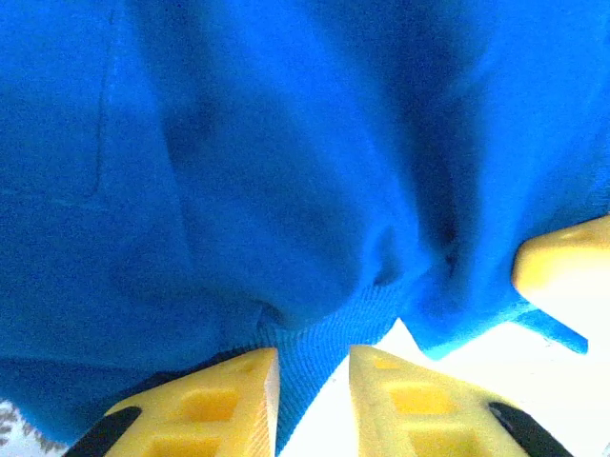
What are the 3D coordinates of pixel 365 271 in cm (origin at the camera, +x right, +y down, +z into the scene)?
(1.4, 1.1, 9.2)

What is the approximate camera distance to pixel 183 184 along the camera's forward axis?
0.238 ft

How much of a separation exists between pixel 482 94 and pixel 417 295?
0.060 m

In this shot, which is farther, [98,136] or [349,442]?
[349,442]

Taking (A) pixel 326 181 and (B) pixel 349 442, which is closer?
(A) pixel 326 181

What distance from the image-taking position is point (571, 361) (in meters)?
0.256

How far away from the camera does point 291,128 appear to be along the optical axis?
7.3cm

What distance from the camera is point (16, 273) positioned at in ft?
0.209

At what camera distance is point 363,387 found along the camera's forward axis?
0.074m

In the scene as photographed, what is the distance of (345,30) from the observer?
0.073 m

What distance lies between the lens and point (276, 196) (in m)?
0.078

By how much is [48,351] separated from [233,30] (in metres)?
0.067

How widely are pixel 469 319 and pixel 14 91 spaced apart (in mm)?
119

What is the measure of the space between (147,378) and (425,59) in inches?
3.55

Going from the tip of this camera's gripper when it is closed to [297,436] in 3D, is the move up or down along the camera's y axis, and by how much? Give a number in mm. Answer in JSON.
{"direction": "down", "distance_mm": 33}

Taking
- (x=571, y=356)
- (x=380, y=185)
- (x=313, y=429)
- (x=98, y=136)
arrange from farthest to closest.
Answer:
1. (x=571, y=356)
2. (x=313, y=429)
3. (x=380, y=185)
4. (x=98, y=136)

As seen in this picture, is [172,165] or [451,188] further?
[451,188]

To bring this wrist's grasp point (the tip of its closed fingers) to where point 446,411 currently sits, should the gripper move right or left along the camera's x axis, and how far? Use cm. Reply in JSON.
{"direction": "right", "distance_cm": 2.5}

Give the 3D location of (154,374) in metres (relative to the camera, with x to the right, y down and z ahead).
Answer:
(-0.033, 0.031, 0.079)

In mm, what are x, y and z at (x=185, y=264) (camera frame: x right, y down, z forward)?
(-25, 7, 75)

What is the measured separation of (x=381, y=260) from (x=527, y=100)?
0.050 metres

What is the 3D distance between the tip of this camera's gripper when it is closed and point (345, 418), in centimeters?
5.1

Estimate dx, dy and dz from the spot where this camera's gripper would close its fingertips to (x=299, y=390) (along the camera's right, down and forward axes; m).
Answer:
(-0.004, 0.008, 0.003)

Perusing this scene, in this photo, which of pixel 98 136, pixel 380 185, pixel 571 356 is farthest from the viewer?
pixel 571 356

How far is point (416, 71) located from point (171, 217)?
0.061 metres

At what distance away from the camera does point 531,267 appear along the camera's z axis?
97mm

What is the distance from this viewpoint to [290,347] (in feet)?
0.296
